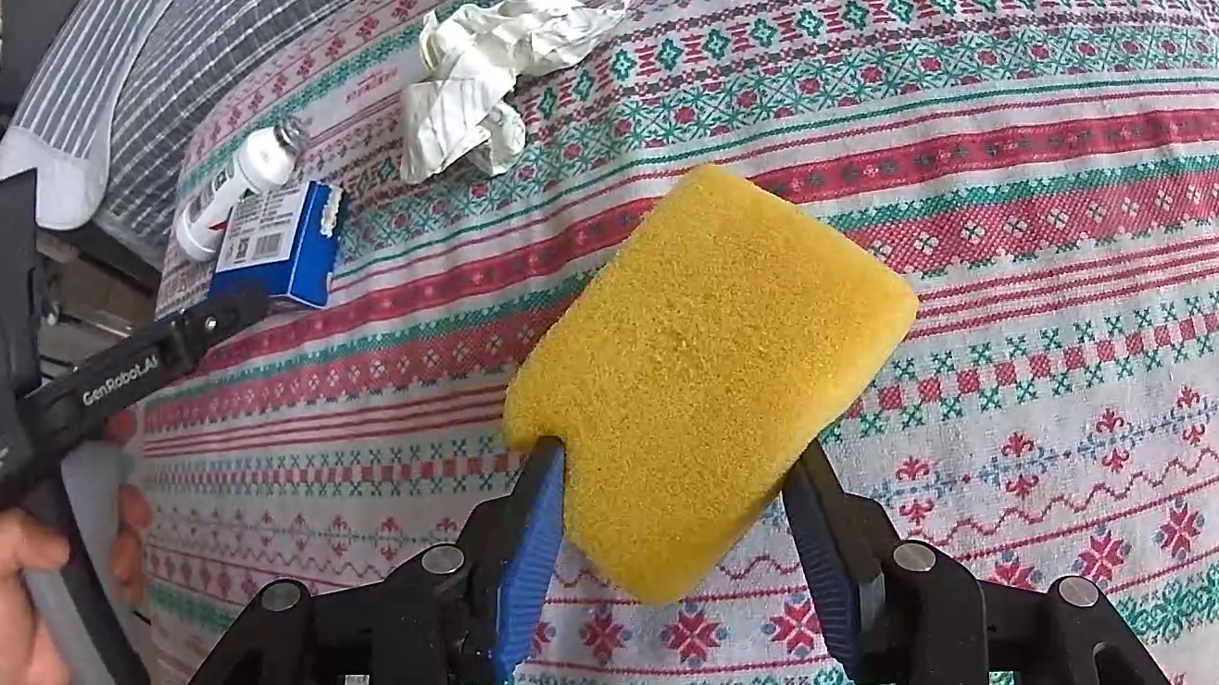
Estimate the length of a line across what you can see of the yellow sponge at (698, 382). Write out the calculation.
Physical size ≈ 5.6 cm
Edges: (585, 288), (794, 462)
Size in the image = √((794 − 585)² + (462 − 288)²) = 272 px
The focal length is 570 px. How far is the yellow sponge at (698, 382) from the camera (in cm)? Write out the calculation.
Depth = focal length × physical size / size in the image = 570 × 5.6 / 272 = 11.7 cm
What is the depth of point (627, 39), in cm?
21.0
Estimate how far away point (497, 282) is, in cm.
19.9
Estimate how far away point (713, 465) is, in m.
0.103
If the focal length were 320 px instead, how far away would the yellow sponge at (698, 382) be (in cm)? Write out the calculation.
Depth = focal length × physical size / size in the image = 320 × 5.6 / 272 = 6.6 cm
